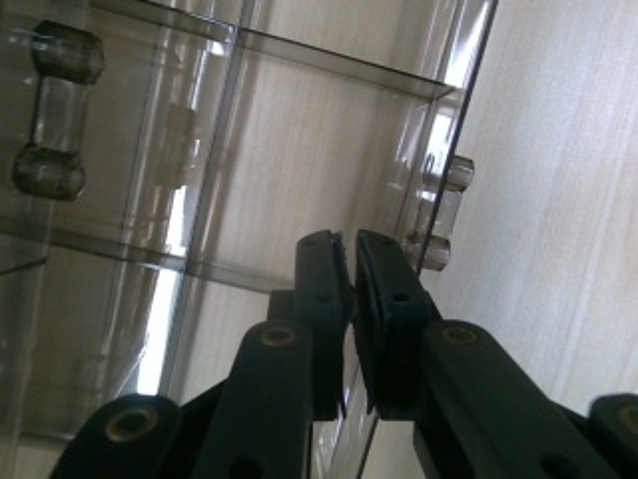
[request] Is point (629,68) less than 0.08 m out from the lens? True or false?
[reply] false
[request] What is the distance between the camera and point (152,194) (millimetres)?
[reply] approx. 141 mm
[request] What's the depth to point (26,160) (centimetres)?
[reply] approx. 8.8 cm
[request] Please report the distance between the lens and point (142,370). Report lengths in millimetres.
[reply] approx. 149 mm
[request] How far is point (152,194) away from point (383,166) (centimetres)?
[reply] approx. 7.7 cm
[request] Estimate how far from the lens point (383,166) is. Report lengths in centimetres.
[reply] approx. 14.6 cm
